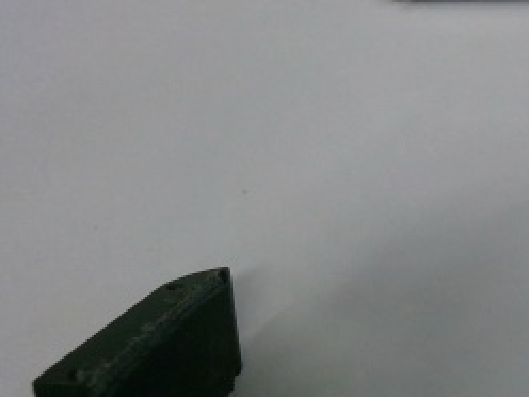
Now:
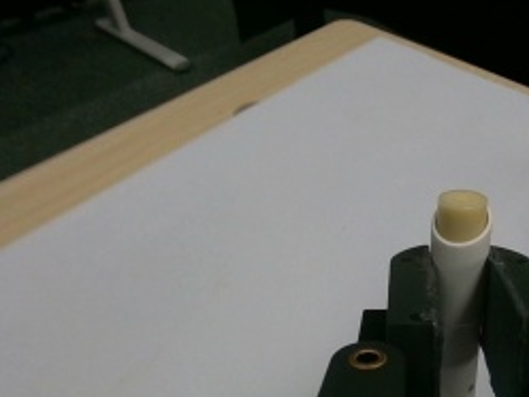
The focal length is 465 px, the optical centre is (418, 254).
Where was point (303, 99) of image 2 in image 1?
out of view
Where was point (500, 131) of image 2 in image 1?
out of view
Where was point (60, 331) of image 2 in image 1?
out of view
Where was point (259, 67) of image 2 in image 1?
out of view
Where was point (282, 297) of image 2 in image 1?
out of view
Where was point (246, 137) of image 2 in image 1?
out of view
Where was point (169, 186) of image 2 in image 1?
out of view
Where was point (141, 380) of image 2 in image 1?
out of view
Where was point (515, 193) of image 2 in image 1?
out of view
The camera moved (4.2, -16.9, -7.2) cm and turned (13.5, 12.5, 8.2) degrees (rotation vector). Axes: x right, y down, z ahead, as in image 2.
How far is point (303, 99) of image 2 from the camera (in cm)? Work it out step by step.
Same point in image 1: out of view, so can't triangulate
Depth ≈ 47.2 cm
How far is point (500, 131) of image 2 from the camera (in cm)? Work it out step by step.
Same point in image 1: out of view, so can't triangulate
Depth ≈ 46.7 cm
